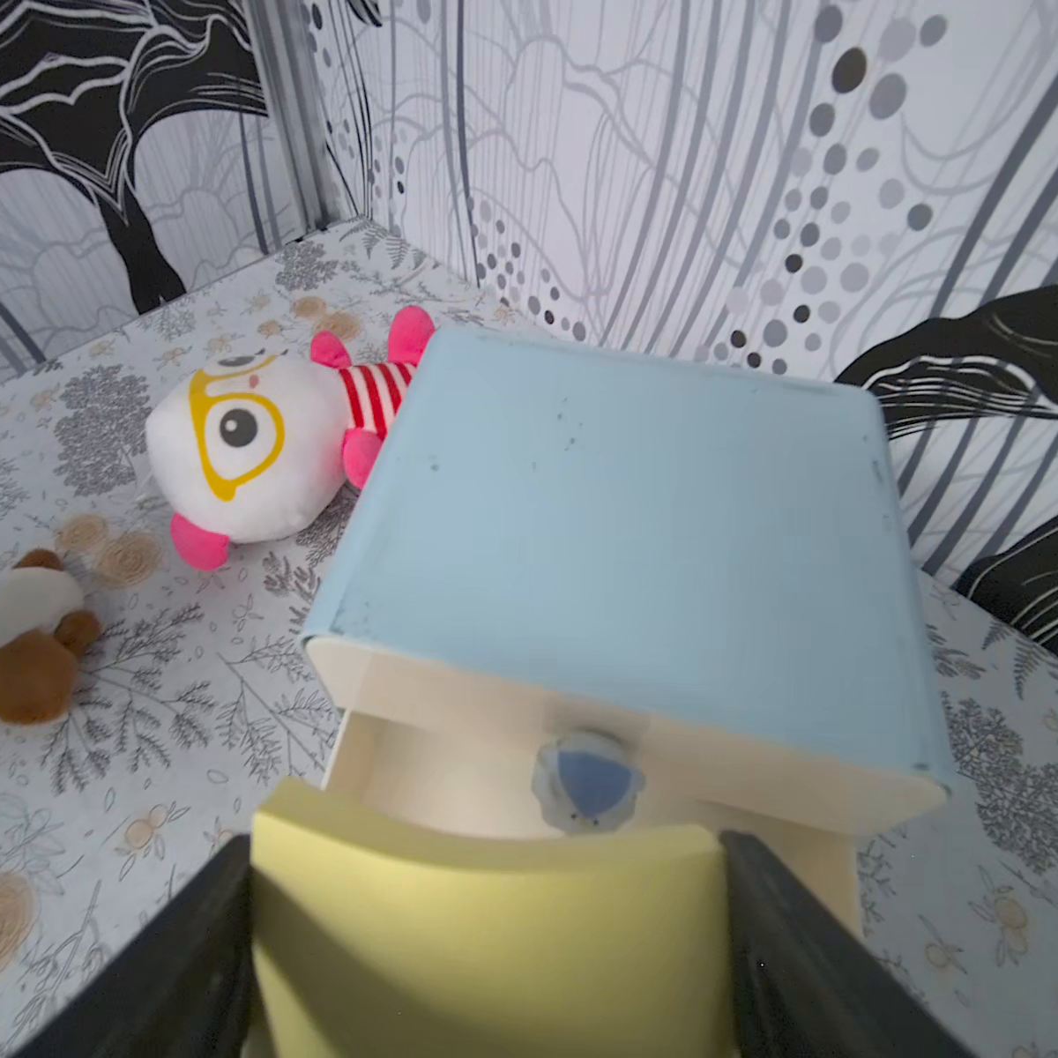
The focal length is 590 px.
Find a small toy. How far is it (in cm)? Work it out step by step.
Location: (263, 431)
Edges: (267, 353), (332, 497)
Apparent span = √((332 − 267)² + (497 − 353)²) = 158 px
Physical span ≈ 9.2 cm
Distance from the camera = focal length × physical span ÷ apparent span = 590 × 9.2 ÷ 158 = 34.4 cm
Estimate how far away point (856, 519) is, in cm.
17.9
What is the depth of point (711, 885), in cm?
8.5
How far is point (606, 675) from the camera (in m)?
0.15
